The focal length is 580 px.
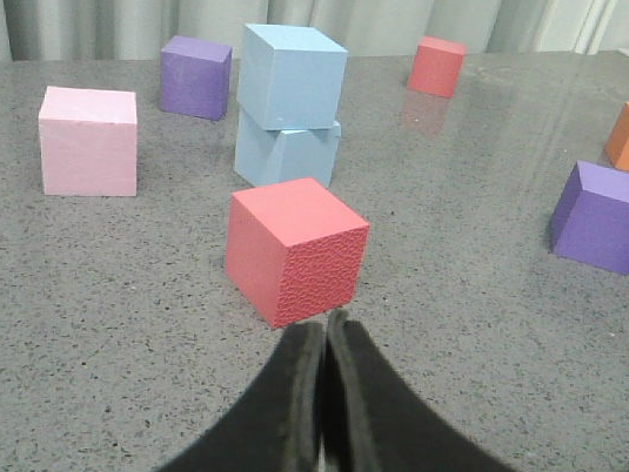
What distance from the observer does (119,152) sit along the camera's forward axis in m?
0.412

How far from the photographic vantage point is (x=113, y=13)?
0.685 m

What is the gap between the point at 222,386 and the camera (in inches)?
11.77

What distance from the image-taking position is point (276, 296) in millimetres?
326

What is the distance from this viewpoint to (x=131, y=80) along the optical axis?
63.0 centimetres

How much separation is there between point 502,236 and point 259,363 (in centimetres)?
25.4

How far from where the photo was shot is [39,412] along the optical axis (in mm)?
272

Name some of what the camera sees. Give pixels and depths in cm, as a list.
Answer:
- red textured cube (294, 250): 31.2 cm

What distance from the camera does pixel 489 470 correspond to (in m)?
0.067

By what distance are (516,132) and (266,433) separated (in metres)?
0.682

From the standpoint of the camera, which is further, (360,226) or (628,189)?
(628,189)

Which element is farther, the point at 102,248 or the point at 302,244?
the point at 102,248

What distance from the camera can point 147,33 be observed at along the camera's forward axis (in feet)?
2.277

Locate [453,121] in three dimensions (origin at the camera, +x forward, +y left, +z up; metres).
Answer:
(0.689, -0.167, 0.138)

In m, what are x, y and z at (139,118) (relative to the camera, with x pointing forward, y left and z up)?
(0.554, 0.167, 0.113)

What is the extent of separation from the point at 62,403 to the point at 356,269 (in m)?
0.175

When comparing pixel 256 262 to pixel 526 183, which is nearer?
pixel 256 262

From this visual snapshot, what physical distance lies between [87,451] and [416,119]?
527mm
